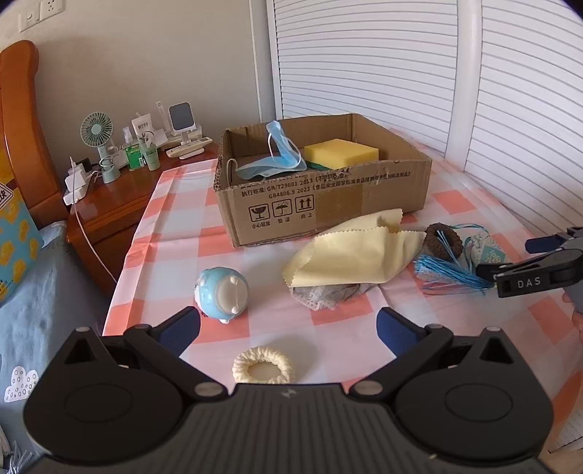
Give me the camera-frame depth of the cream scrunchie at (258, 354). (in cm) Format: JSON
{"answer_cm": 20}
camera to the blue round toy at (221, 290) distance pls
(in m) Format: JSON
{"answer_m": 0.21}
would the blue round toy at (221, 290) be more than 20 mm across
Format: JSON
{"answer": true}
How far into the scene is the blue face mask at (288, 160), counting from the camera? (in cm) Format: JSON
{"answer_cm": 39}
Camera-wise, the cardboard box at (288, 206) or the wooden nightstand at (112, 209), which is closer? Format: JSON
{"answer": "cardboard box"}
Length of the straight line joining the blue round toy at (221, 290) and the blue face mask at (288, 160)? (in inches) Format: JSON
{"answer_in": 10}
